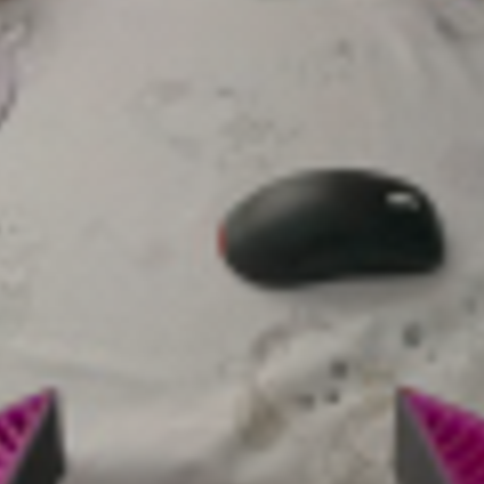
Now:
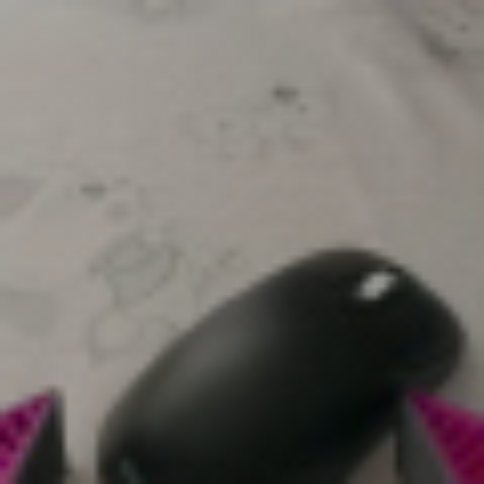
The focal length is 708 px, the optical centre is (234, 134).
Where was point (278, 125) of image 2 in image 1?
[336, 67]
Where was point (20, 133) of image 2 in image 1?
[181, 59]
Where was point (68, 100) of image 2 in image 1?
[210, 43]
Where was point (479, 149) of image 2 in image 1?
[457, 90]
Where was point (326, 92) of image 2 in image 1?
[368, 50]
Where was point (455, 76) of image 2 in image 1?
[454, 47]
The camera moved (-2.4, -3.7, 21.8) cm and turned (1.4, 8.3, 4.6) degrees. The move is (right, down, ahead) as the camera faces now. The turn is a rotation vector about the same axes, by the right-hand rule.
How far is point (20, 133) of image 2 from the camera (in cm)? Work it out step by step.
In image 1: (181, 59)
Lens distortion: too large to triangulate
Depth by eye ≈ 31.6 cm
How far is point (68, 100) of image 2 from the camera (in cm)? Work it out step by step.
In image 1: (210, 43)
Lens distortion: small
Corrected for the turn = (210, 43) rotated by (-1.4, -8.3, -4.6) degrees = (100, 66)
Parallax in y = 66 - 100 = -34 px
Pixels from centre = 66 - 134 = -68 px
Depth = (focal length × move down - pixels from centre × move ahead) / parallax = (708 × (-3.7) - (-68) × 21.8) / (-34) = (-2619.6 - (-1482.4)) / (-34) = -1137.2 / (-34) = 33.4 cm
